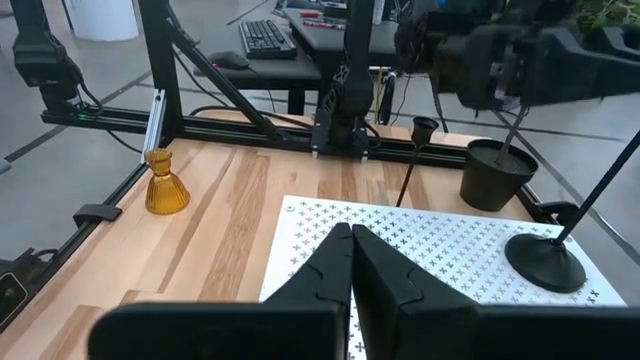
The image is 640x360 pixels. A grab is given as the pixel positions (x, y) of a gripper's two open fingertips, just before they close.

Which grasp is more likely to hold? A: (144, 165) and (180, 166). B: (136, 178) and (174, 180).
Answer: A

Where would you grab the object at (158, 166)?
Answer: [[136, 173], [185, 168]]

